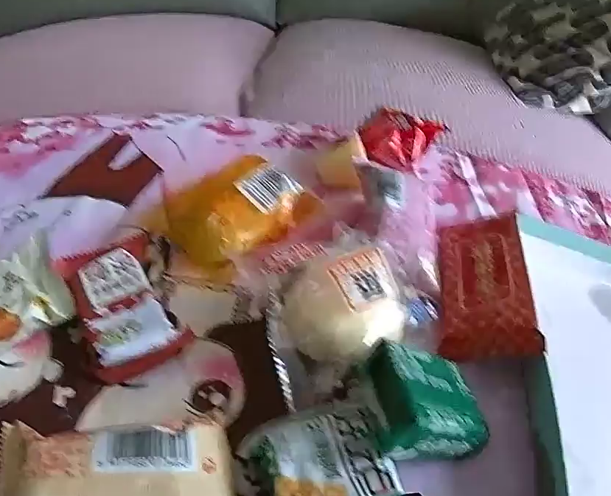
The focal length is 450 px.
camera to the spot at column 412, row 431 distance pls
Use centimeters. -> 15.0cm
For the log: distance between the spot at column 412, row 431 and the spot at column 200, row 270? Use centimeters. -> 15.7cm
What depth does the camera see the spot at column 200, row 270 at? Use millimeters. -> 260mm
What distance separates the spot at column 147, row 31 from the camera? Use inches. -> 28.6in
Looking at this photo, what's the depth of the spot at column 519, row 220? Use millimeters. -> 301mm
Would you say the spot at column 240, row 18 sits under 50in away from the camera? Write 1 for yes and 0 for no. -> 1
